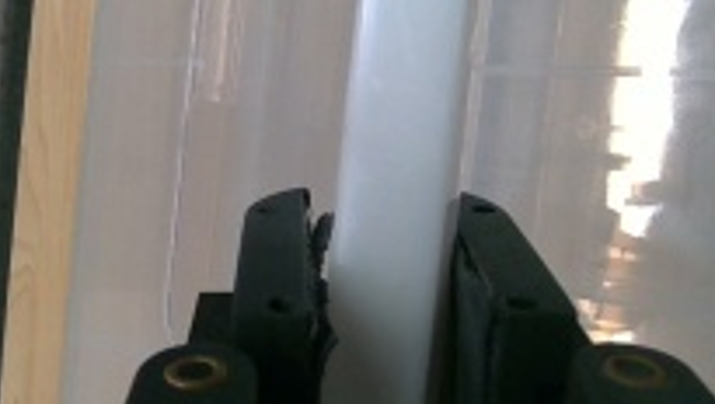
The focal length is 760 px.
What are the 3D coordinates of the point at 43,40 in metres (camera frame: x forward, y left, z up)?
(0.438, 0.188, 0.097)

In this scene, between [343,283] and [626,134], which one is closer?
[343,283]

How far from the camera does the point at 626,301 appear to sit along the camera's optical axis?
27.7cm

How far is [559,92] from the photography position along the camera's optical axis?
287mm

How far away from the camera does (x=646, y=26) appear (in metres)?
0.27

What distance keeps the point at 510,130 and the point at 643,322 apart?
0.275ft

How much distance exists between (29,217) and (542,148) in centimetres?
30.6

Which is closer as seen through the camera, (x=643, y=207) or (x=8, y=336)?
(x=643, y=207)

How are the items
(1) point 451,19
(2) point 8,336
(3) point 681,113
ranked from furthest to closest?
(2) point 8,336
(3) point 681,113
(1) point 451,19

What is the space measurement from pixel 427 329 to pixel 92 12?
370mm

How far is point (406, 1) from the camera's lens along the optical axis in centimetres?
9.8

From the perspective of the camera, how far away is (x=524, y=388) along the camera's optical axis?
0.279 ft

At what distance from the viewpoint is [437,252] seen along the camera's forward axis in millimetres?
97

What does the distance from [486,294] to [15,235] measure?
41.9 centimetres

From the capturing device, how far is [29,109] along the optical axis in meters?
0.44

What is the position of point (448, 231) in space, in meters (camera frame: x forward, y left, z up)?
(0.099, -0.011, -0.004)

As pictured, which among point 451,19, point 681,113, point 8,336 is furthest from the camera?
point 8,336

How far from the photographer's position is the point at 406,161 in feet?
0.32

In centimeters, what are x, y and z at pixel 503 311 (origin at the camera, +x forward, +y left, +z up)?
(8.3, -1.6, -1.2)

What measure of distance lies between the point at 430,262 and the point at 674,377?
31mm

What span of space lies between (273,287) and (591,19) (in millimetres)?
225

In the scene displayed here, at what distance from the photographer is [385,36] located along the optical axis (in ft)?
0.33
